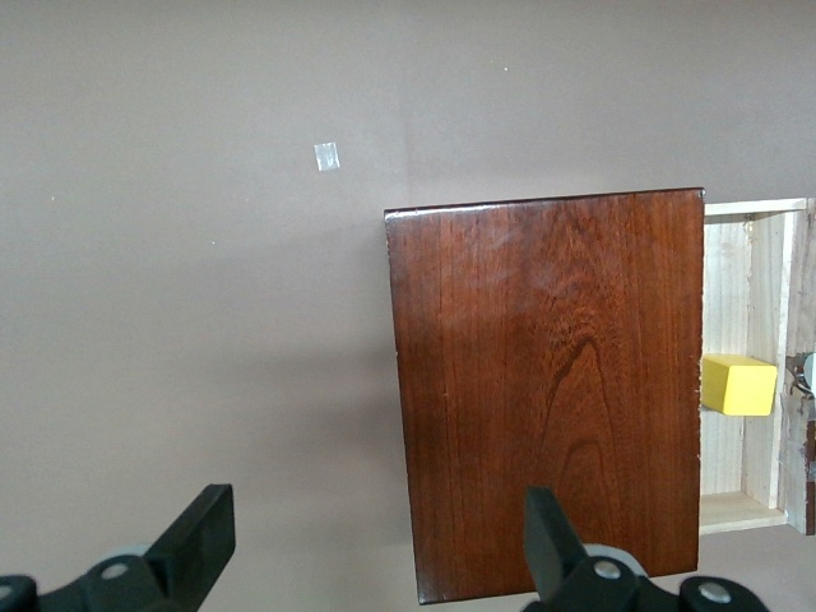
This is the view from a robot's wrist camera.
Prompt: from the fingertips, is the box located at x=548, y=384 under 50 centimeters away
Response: Yep

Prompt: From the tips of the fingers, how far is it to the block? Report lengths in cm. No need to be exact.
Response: 43 centimeters

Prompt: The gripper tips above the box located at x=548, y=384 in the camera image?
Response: Nope

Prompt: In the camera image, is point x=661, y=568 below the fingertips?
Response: Yep

